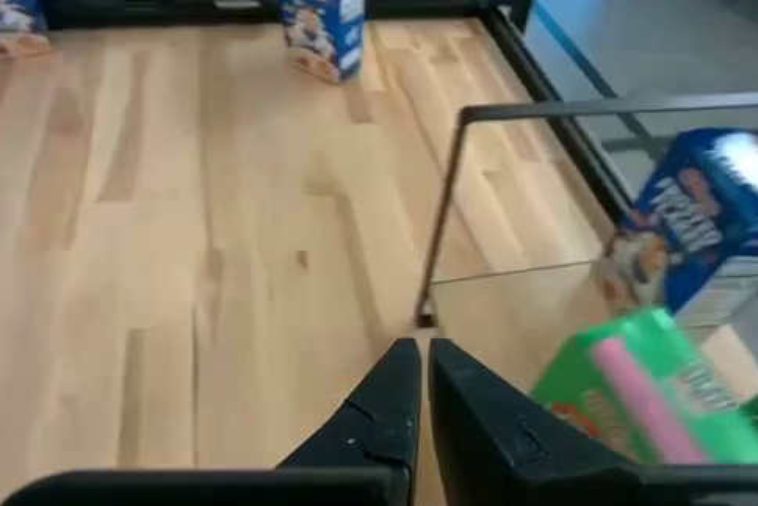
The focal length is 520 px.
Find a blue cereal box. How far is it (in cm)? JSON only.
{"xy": [721, 224], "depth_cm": 24.6}
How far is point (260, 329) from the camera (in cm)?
36.1
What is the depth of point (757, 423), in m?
0.243
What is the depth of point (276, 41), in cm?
58.8
